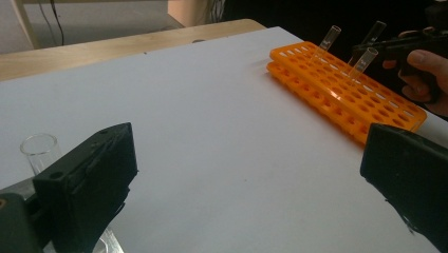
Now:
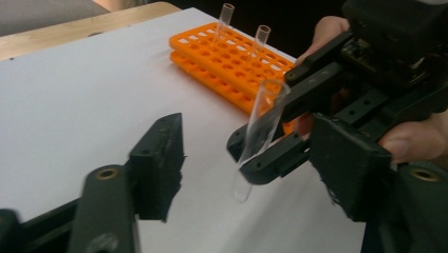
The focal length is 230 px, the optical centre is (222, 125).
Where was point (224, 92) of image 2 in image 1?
[317, 104]
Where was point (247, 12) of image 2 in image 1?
[315, 35]
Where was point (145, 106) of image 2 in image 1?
[247, 106]
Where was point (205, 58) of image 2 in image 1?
[303, 71]
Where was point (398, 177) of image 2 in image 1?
on the gripper
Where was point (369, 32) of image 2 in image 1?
out of view
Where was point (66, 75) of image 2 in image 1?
[183, 70]
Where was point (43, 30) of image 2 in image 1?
[159, 33]
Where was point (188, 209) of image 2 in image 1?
[292, 197]
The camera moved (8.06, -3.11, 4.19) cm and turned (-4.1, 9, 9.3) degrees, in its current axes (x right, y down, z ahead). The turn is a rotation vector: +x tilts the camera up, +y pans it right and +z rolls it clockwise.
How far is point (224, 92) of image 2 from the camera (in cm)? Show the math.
Same point in image 1: (317, 104)
Lens distortion: small
Without the rotation = (317, 104) rotated by (4.1, -9, -9.3) degrees = (272, 77)
Parallax in x = 272 − 224 = 48 px
Pixels from centre = 272 − 222 = 50 px
Depth = (focal length × move right − pixels from centre × move ahead) / parallax = (230 × 8.06 − 50 × 4.19) / 48 = (1853.8 − 209.5) / 48 = 1644.3 / 48 = 34.3 cm
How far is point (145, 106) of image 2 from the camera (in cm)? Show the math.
Same point in image 1: (247, 106)
Lens distortion: small
Without the rotation = (247, 106) rotated by (4.1, -9, -9.3) degrees = (206, 89)
Parallax in x = 206 − 145 = 61 px
Pixels from centre = 206 − 222 = -16 px
Depth = (focal length × move right − pixels from centre × move ahead) / parallax = (230 × 8.06 − (-16) × 4.19) / 61 = (1853.8 − (-67.04)) / 61 = 1920.84 / 61 = 31.5 cm
